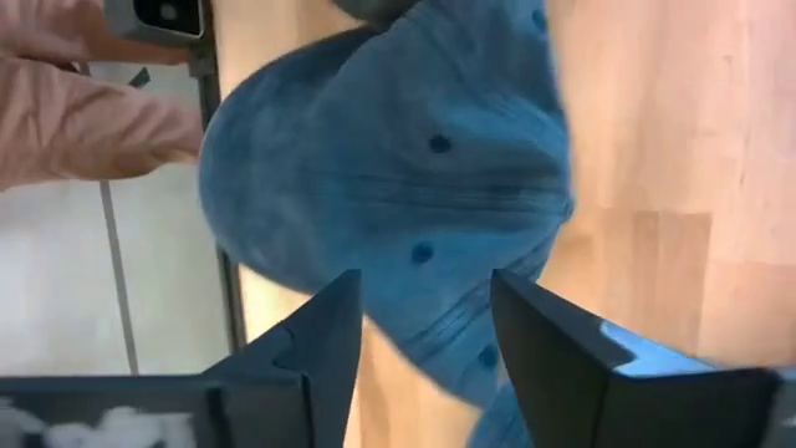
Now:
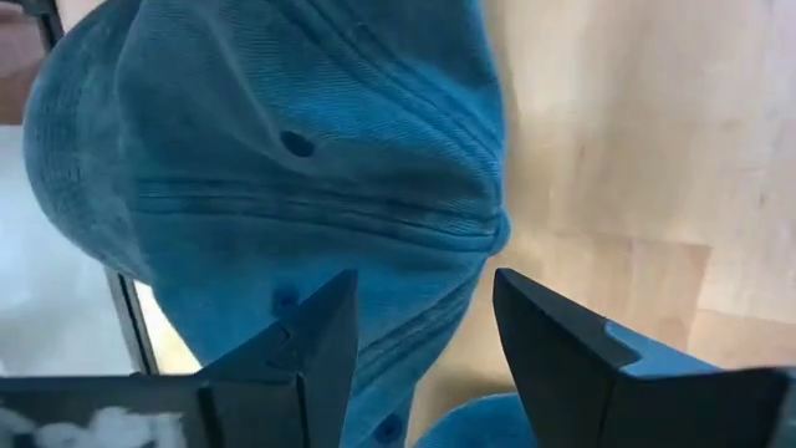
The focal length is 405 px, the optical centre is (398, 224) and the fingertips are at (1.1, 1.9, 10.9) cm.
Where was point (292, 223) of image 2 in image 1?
[420, 206]
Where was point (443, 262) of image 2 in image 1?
[531, 224]
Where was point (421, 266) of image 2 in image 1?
[515, 228]
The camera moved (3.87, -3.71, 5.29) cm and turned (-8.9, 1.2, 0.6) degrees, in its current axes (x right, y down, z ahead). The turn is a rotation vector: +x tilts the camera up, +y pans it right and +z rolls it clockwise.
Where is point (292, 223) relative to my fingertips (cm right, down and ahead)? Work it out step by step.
Match in image 1: (420, 206)
Lens distortion: small
Without the rotation = (420, 206) rotated by (8.9, -1.2, -0.6) degrees = (411, 142)
Disparity in x = 411 - 292 = 119 px
Pixels from centre = 411 - 398 = 13 px
Depth = (focal length · move right - pixels from centre · move ahead) / disparity = (405 · 3.87 - 13 · 5.29) / 119 = (1567.35 - 68.77) / 119 = 1498.58 / 119 = 12.6 cm
Right of the camera = (x - centre x) · depth / focal length = (292 - 398) · 12.6 / 405 = -3.3 cm
Down from the camera = (y - centre y) · depth / focal length = (223 - 224) · 12.6 / 405 = 0.0 cm
Offset = (right, down, depth) - fingertips = (-3.3, 0.0, 12.6) - (1.1, 1.9, 10.9) = (-4.4, -1.9, 1.7) cm
Would the fingertips close on that exact spot? no
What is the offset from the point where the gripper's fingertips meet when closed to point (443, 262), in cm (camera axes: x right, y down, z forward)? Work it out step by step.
Match in image 1: (531, 224)
Lens distortion: small
Without the rotation = (531, 224) rotated by (8.9, -1.2, -0.6) degrees = (523, 159)
Disparity in y = 159 - 262 = -103 px
Pixels from centre = 159 - 224 = -65 px
Depth = (focal length · move down - pixels from centre · move ahead) / disparity = (405 · (-3.71) - (-65) · 5.29) / (-103) = (-1502.55 - (-343.85)) / (-103) = -1158.7 / (-103) = 11.2 cm
Right of the camera = (x - centre x) · depth / focal length = (443 - 398) · 11.2 / 405 = 1.2 cm
Down from the camera = (y - centre y) · depth / focal length = (262 - 224) · 11.2 / 405 = 1.1 cm
Offset = (right, down, depth) - fingertips = (1.2, 1.1, 11.2) - (1.1, 1.9, 10.9) = (0.1, -0.8, 0.3) cm
Would the fingertips close on that exact spot? maybe
